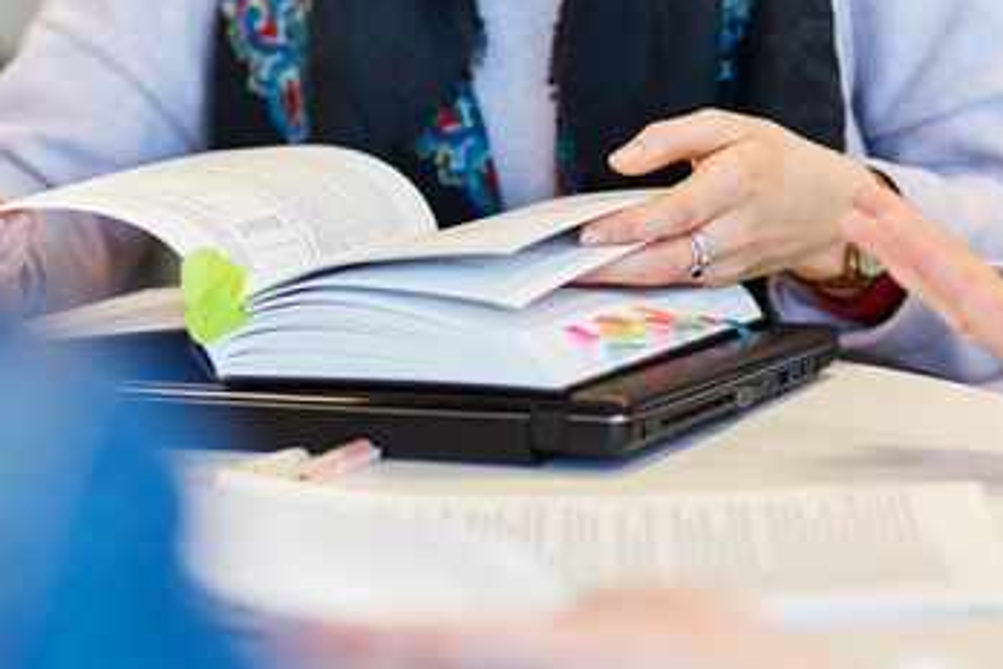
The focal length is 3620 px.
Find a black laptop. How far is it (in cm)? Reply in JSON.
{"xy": [468, 410], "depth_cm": 143.9}
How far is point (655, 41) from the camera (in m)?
1.835
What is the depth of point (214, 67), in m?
1.928
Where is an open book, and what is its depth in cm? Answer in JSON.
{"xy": [387, 275], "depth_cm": 148.1}
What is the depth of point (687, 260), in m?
1.596
